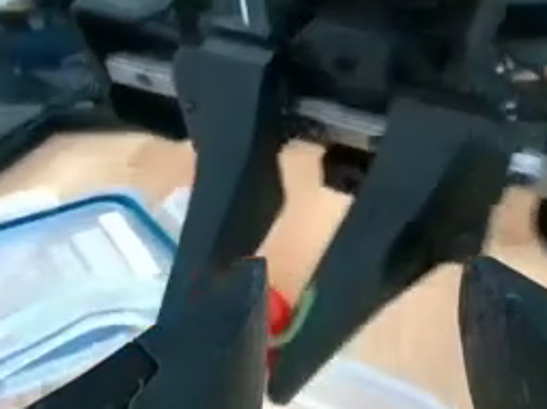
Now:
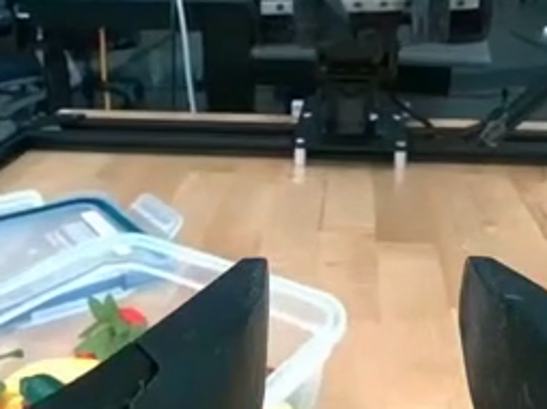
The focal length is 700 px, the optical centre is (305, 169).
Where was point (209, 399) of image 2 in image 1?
on the gripper
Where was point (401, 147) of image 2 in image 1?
[510, 109]
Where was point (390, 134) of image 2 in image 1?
[491, 92]
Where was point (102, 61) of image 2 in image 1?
hidden
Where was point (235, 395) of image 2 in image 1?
on the gripper
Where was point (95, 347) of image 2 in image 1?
out of view
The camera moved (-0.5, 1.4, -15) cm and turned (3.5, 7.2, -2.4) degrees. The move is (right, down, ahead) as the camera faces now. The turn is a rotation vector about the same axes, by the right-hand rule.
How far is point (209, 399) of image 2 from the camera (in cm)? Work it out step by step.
Match in image 1: it moves with the camera, so can't triangulate
Depth: about 6.6 cm
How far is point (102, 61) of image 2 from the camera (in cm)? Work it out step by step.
Match in image 1: hidden, so can't triangulate
Depth: about 254.7 cm
